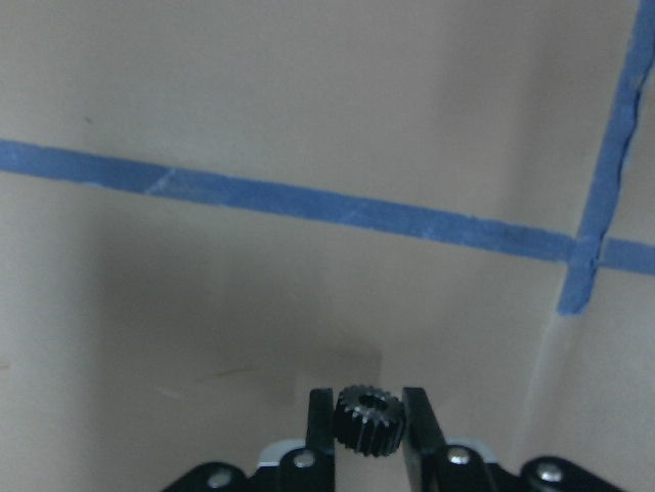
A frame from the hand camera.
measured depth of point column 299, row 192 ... 15.2 cm
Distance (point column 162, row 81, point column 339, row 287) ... 8.5 cm
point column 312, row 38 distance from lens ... 14.2 cm
